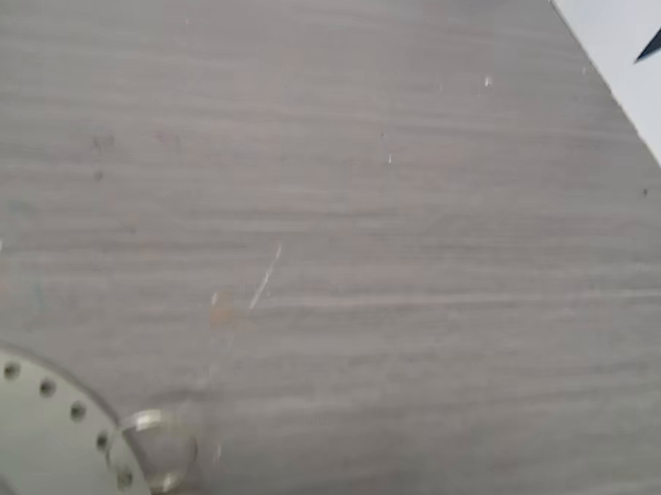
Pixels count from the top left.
Input: For the spot at (181,322) and the spot at (597,254), which is farther from the camera?
Output: The spot at (597,254) is the more distant one.
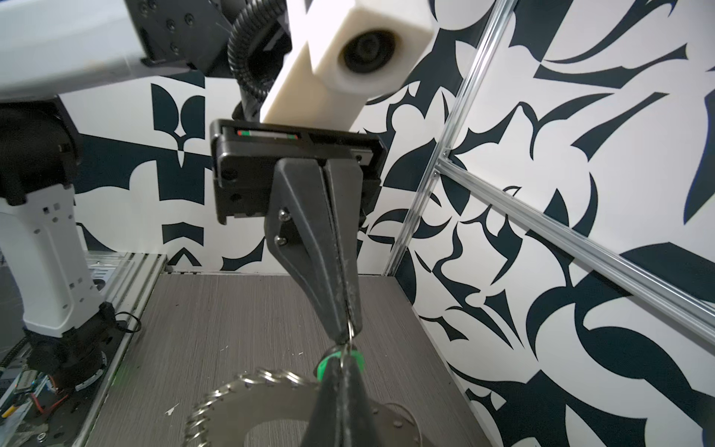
Input: For the spot at (496,390) and the spot at (632,27), which is farther from the camera?
Output: The spot at (496,390) is the more distant one.
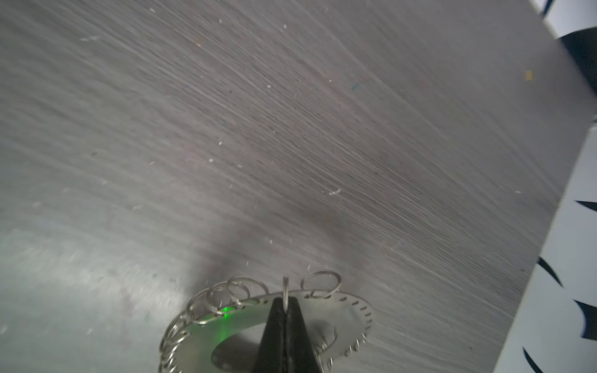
Input: For the spot at (302,177) and the spot at (413,310), which is farther from the camera?
Output: The spot at (413,310) is the more distant one.
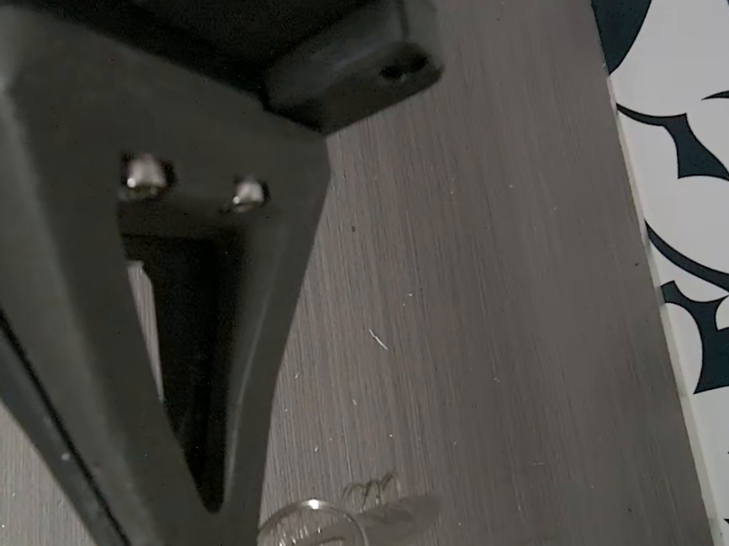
Input: For the spot at (157,32) and the spot at (621,316), which is farther from the camera?
Output: The spot at (621,316) is the more distant one.
